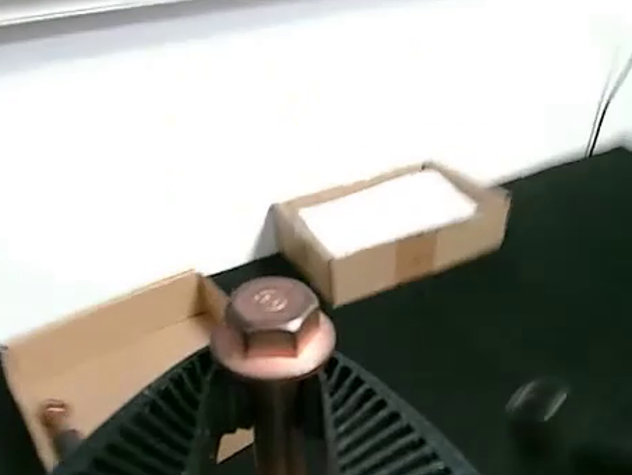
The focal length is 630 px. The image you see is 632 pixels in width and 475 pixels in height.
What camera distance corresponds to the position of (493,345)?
0.45 meters

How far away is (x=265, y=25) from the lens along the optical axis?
1.503ft

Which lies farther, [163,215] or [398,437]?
[163,215]

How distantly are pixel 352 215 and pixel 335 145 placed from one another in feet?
0.20

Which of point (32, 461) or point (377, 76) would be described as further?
point (377, 76)

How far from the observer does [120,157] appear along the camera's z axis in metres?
0.45

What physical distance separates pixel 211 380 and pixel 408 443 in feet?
0.12

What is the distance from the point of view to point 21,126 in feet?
1.35

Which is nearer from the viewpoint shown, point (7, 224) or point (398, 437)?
point (398, 437)

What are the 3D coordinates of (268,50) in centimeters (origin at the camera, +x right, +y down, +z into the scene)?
(-3.5, -13.7, 46.9)

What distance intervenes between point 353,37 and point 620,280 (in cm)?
28.9

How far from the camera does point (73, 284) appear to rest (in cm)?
48.1

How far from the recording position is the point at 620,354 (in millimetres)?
447

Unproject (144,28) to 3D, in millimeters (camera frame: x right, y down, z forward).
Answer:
(-112, -137, 419)

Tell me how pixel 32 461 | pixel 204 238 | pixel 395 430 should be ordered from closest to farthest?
pixel 395 430
pixel 32 461
pixel 204 238

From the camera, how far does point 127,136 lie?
448 mm

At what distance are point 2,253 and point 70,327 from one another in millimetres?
72

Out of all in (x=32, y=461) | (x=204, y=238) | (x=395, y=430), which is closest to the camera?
(x=395, y=430)

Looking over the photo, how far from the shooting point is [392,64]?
531mm

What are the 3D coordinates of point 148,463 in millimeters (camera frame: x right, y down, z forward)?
(-24, 32, 90)

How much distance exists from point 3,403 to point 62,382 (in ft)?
0.12

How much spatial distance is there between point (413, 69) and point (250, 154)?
16.0 cm

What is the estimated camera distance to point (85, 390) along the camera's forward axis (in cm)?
42.4
